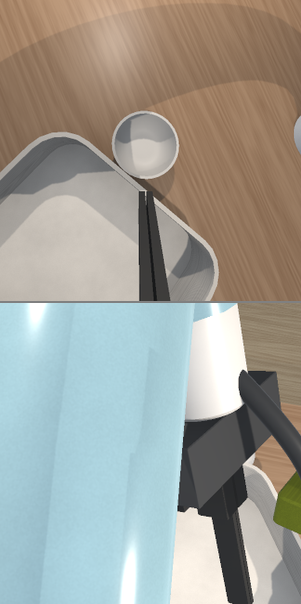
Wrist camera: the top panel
Euclidean the bowl at (x=145, y=144)–the tray at (x=63, y=233)	14 cm.
farther one between the spot at pixel (x=299, y=97) and the spot at pixel (x=65, y=194)	The spot at pixel (x=299, y=97).
the bowl at (x=145, y=144) z distance from camera	21 cm.
the tray at (x=63, y=233) z-depth	17 cm.
the spot at pixel (x=61, y=213) z distance from camera	17 cm.
